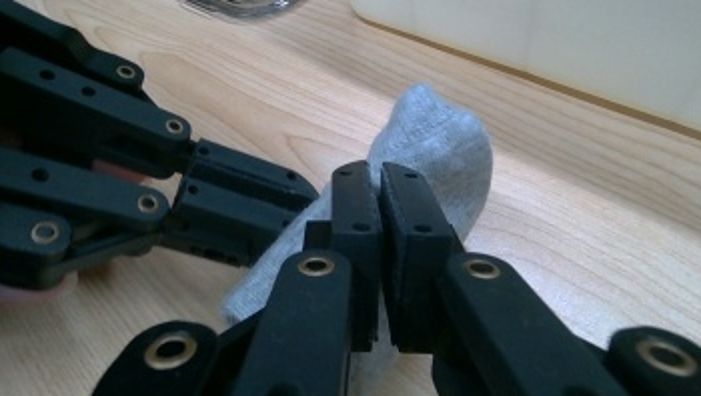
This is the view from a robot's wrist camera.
[request] What's the distance between the point at x=653, y=379 and the white box near x=615, y=35?
[reply] 135 mm
[request] depth check: the point at x=653, y=379 beyond the white box near x=615, y=35? Answer yes or no.
[reply] No
[request] what depth is the point at x=449, y=373 at
[reply] 69 mm
[request] What's the camera's distance to the point at x=617, y=193?
[reply] 149 mm
